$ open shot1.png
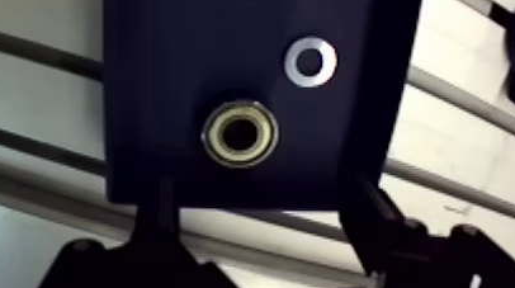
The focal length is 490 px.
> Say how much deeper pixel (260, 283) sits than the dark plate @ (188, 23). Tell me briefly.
Pixel (260, 283) is farther by 2.7 in.
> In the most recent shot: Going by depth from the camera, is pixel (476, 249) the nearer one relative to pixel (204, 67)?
Yes
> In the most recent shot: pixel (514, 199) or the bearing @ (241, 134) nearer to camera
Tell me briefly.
Going with the bearing @ (241, 134).
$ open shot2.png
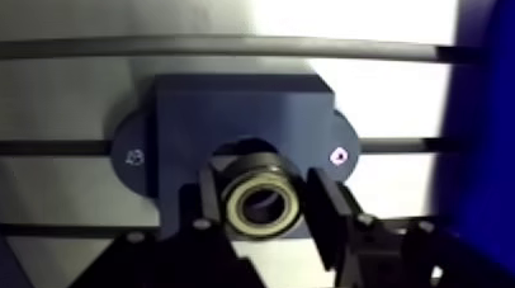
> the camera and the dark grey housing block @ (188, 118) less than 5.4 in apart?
No
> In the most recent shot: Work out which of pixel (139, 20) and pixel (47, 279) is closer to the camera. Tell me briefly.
Pixel (139, 20), I think.
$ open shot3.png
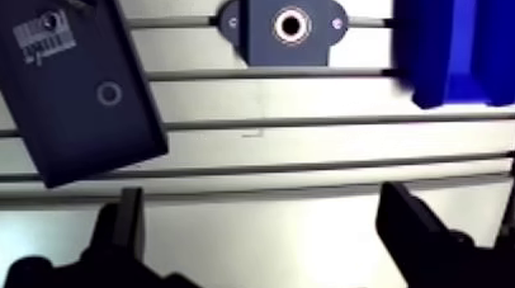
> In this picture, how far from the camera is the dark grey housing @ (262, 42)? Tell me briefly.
Depth: 16.3 in.
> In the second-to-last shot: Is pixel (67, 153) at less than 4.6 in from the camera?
No
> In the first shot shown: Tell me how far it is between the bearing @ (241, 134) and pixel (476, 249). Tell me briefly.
Somewhere around 4.9 in.
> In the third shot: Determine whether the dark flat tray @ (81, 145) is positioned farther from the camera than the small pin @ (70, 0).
Yes
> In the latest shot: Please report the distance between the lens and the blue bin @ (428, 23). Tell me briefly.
Looks like 16.9 in.
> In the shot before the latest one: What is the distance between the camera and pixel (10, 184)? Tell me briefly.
It's 8.9 in away.
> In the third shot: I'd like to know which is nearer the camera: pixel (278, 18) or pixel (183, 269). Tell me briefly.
Pixel (278, 18), it seems.
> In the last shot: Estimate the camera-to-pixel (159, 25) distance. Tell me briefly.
The camera is 16.7 in from pixel (159, 25).
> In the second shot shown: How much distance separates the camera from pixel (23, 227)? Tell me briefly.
The depth is 9.6 in.
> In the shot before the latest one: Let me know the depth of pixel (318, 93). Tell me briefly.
Maybe 8.0 in.
